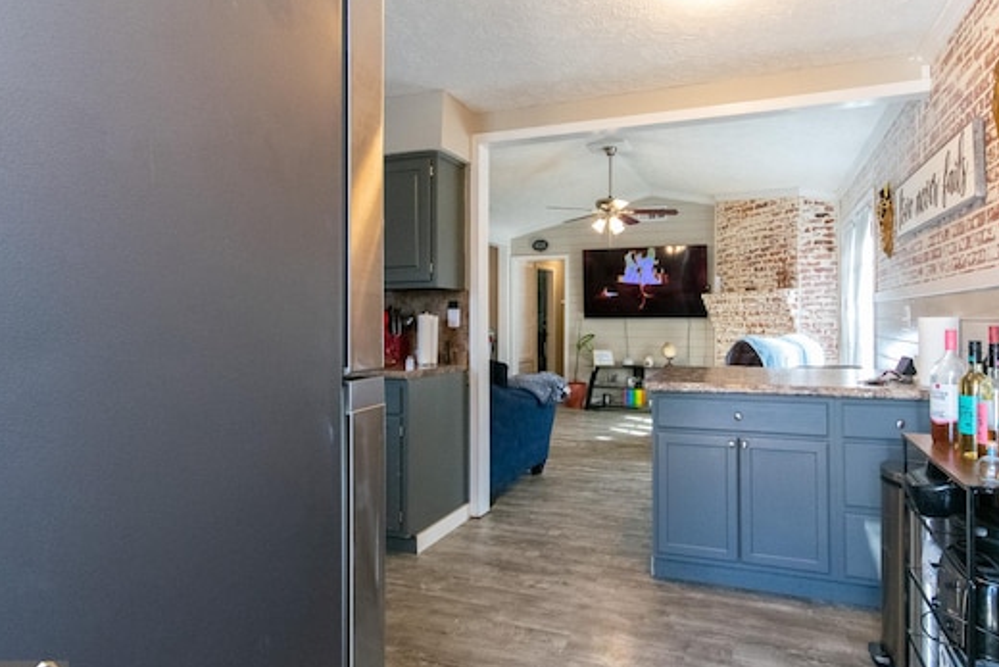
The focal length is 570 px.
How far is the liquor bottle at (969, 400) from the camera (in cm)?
168.8
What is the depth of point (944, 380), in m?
1.90
